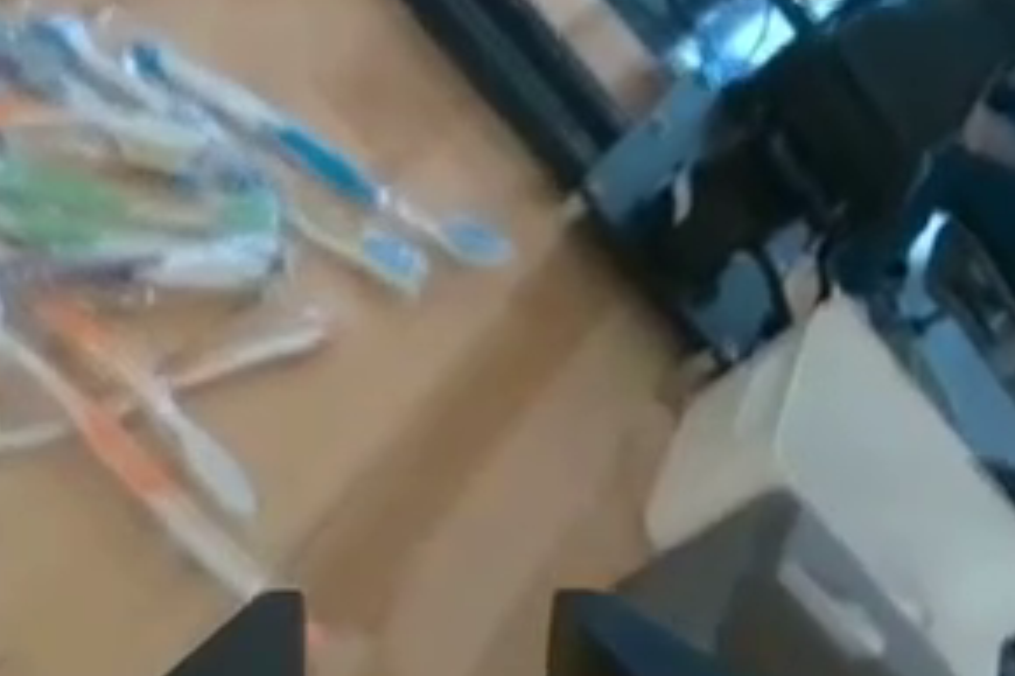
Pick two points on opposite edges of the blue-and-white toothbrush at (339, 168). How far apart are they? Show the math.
True size: about 19.7 cm
Edges: (128, 52), (505, 260)
Size in the image = sqrt((505 - 128)^2 + (260 - 52)^2) = 431 px
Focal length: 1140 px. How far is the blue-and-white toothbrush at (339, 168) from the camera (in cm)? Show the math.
Depth = focal length * true size / size in the image = 1140 * 19.7 / 431 = 52.1 cm
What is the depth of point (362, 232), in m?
0.491
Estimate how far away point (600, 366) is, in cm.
55.4
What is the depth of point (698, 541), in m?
0.453
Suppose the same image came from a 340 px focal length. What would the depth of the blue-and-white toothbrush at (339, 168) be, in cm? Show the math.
Depth = focal length * true size / size in the image = 340 * 19.7 / 431 = 15.5 cm
